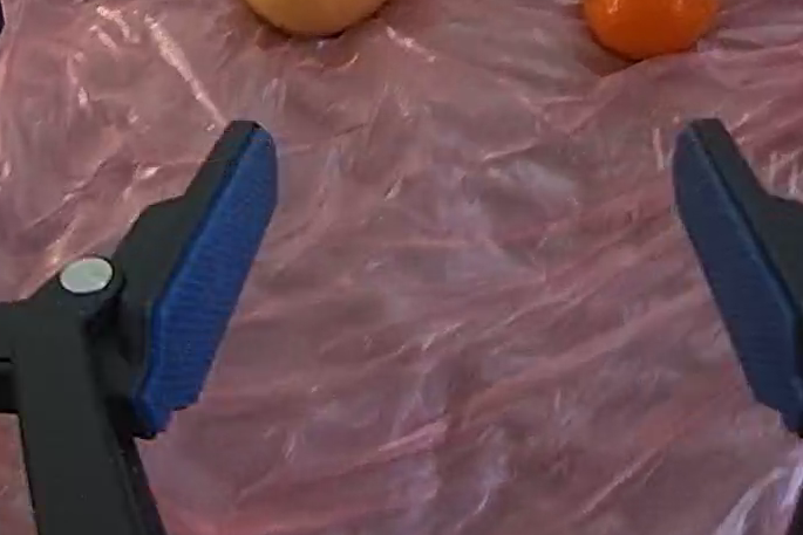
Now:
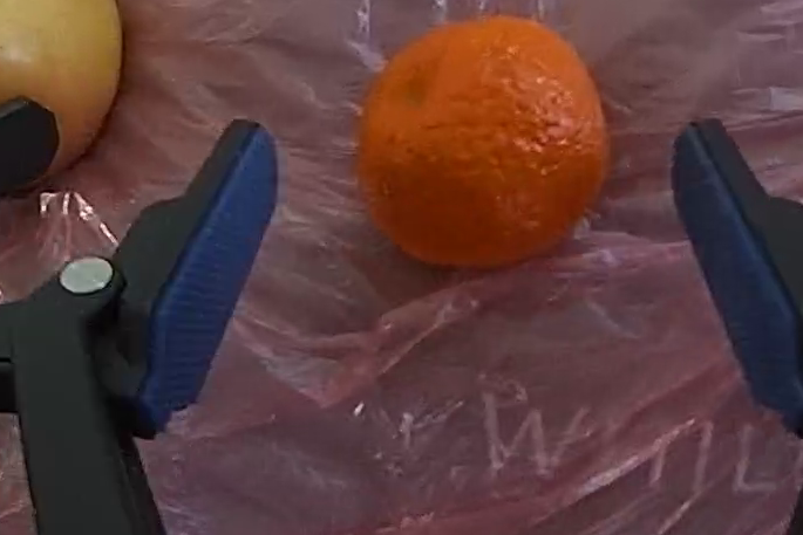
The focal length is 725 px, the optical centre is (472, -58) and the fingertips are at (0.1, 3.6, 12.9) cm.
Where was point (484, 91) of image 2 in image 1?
out of view
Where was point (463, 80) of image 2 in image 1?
out of view
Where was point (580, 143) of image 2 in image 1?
out of view
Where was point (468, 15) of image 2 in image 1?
out of view
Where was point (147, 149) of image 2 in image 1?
[430, 6]
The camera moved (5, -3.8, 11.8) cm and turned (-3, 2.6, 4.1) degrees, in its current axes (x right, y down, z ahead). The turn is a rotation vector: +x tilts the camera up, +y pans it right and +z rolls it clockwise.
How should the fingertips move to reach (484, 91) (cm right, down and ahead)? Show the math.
Match in image 1: out of view, so can't triangulate
Depth by eye ~ 11.8 cm
Right of the camera = (x - centre x) * depth / focal length = (484 - 472) * 11.8 / 725 = 0.2 cm
Down from the camera = (y - centre y) * depth / focal length = (91 - (-58)) * 11.8 / 725 = 2.4 cm
From the fingertips = (right, down, depth) - fingertips = (0.2, 2.4, 11.8) - (0.1, 3.6, 12.9) = (0.1, -1.2, -1.1) cm
Between the fingers? maybe
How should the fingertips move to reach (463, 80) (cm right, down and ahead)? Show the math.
Match in image 1: out of view, so can't triangulate
Depth by eye ~ 12.0 cm
Right of the camera = (x - centre x) * depth / focal length = (463 - 472) * 12.0 / 725 = -0.1 cm
Down from the camera = (y - centre y) * depth / focal length = (80 - (-58)) * 12.0 / 725 = 2.3 cm
From the fingertips = (right, down, depth) - fingertips = (-0.1, 2.3, 12.0) - (0.1, 3.6, 12.9) = (-0.2, -1.3, -0.9) cm
Between the fingers? maybe
